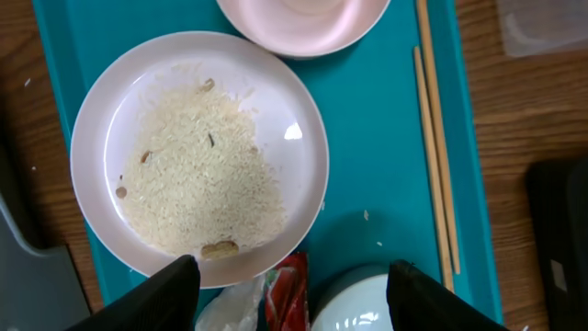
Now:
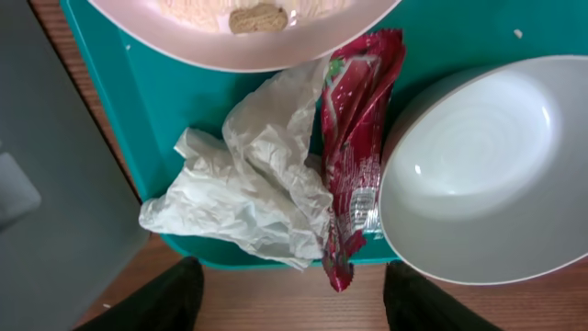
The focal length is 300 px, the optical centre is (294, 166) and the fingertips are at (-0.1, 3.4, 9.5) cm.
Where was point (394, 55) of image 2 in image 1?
[303, 268]
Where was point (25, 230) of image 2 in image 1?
out of view
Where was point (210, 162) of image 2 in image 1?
out of view
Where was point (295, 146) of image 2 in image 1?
out of view
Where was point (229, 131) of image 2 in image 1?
[200, 330]
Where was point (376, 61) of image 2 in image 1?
[294, 271]
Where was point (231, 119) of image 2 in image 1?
[201, 321]
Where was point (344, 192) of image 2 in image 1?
out of view
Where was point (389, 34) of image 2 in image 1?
[299, 255]
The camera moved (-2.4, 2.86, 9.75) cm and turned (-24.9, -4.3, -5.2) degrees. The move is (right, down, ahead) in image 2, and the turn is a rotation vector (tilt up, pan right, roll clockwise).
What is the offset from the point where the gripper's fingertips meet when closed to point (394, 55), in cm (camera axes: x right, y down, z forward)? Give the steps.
Same point in image 1: (303, 268)
Lens distortion: small
Without the rotation = (303, 268) rotated by (24.9, 4.3, 5.2) degrees = (322, 135)
Parallax in y = 135 - 55 = 80 px
Pixels from centre = 135 - 166 = -31 px
Depth = (focal length × move down - pixels from centre × move ahead) / parallax = (300 × 2.86 - (-31) × 9.75) / 80 = (858 - (-302.25)) / 80 = 1160.25 / 80 = 14.5 cm
Right of the camera = (x - centre x) × depth / focal length = (394 - 294) × 14.5 / 300 = 4.8 cm
Down from the camera = (y - centre y) × depth / focal length = (55 - 166) × 14.5 / 300 = -5.4 cm
Offset = (right, down, depth) - fingertips = (4.8, -5.4, 14.5) - (-0.1, 3.4, 9.5) = (4.9, -8.8, 5.0) cm
Between the fingers? no
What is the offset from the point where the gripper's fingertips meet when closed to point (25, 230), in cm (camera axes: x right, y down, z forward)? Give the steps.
Same point in image 1: out of view, so can't triangulate
Depth by eye ≈ 14.0 cm
Right of the camera ≈ -12.8 cm
Down from the camera ≈ 3.0 cm
Offset = (right, down, depth) - fingertips = (-12.8, 3.0, 14.0) - (-0.1, 3.4, 9.5) = (-12.7, -0.4, 4.5) cm
Between the fingers? no
